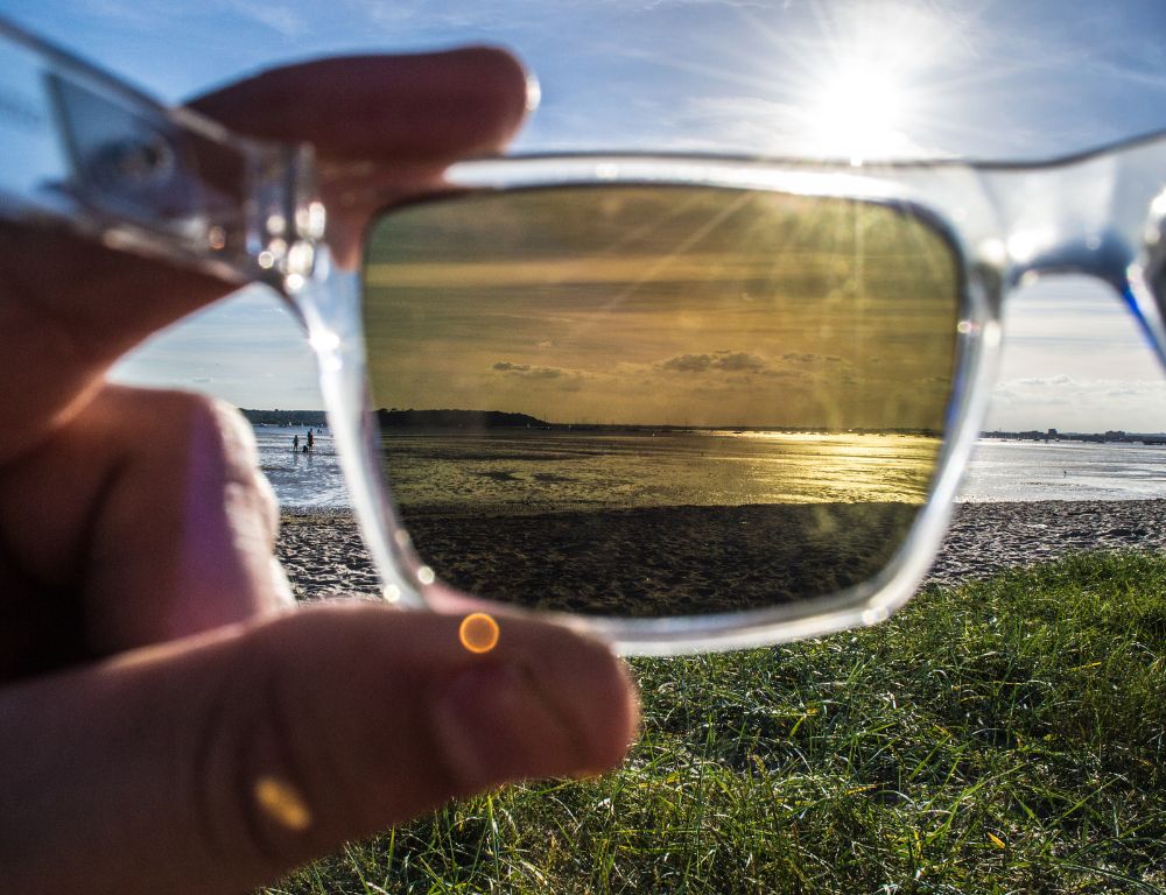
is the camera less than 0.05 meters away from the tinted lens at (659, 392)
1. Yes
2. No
2
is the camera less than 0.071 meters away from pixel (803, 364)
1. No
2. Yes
1
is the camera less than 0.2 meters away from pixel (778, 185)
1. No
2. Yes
2
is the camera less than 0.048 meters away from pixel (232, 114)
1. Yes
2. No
2
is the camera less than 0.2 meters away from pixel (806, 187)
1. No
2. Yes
2
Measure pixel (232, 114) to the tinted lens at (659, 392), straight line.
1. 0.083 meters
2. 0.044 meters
2
